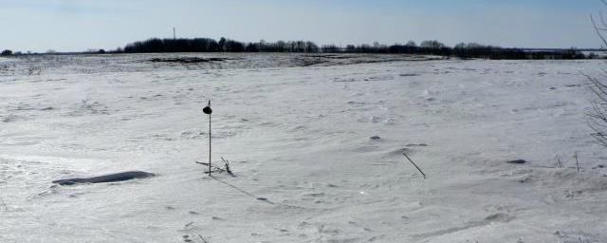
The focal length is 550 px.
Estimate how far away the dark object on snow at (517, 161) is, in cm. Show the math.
Edge pixels: (505, 161), (526, 161)
Actual size ≈ 26.9 cm
Size in pixels = 526 − 505 = 21 px
Distance = focal length × actual size / size in pixels = 550 × 26.9 / 21 = 704.5 cm
